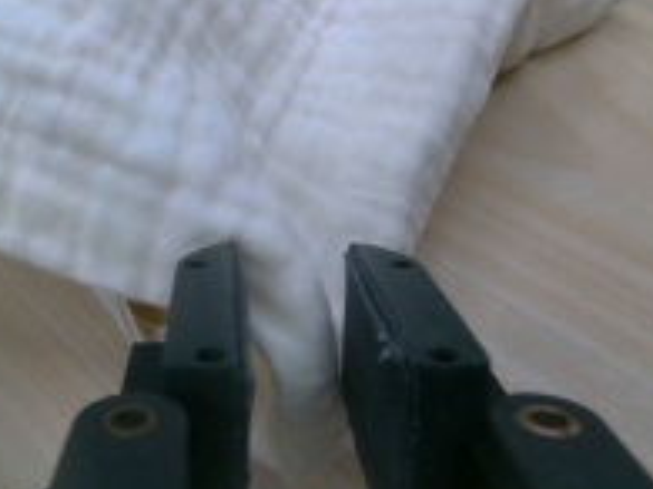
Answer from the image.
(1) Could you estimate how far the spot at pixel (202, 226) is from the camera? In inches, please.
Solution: 4.0 in
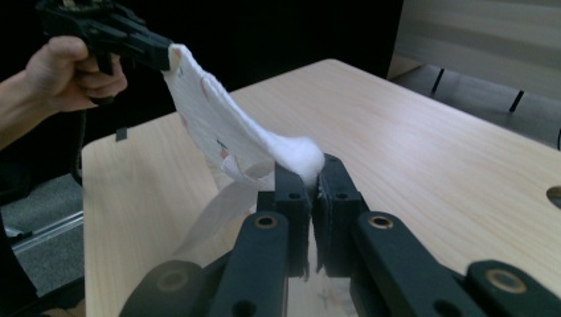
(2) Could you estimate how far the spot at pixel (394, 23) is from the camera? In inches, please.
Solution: 54.7 in
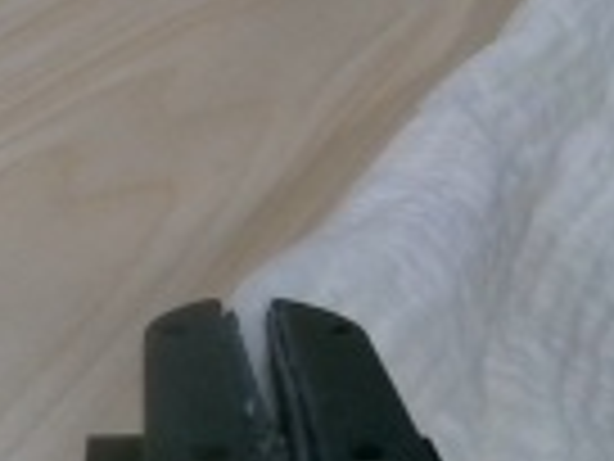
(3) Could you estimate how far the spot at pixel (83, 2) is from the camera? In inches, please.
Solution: 9.4 in
